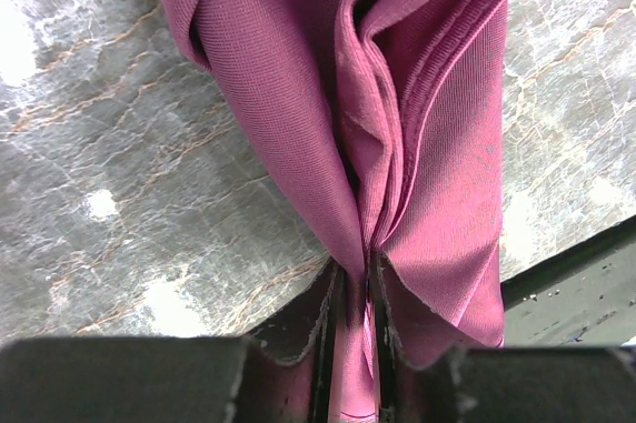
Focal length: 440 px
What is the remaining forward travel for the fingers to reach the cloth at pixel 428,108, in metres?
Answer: 0.013m forward.
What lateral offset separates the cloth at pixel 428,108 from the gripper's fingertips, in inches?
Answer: Roughly 0.8in right for the cloth at pixel 428,108.
